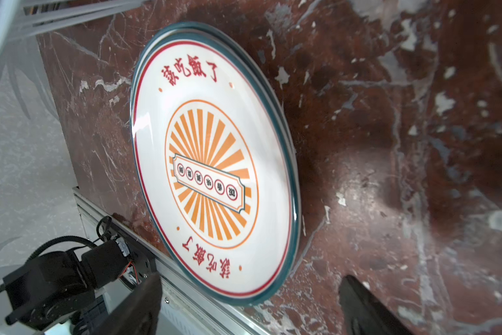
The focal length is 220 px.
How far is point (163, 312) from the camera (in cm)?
38.1
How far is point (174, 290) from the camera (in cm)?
33.5
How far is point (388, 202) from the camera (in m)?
0.122
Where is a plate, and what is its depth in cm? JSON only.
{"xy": [213, 141], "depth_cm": 16.8}
